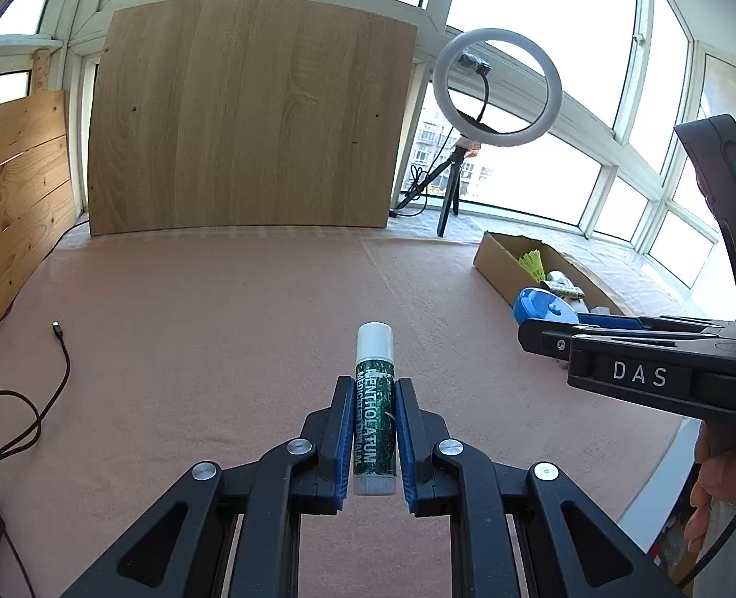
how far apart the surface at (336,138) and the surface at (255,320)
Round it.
34 cm

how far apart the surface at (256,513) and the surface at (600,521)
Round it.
7 cm

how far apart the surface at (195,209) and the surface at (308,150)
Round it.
21 cm

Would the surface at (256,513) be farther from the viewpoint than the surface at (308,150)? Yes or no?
no

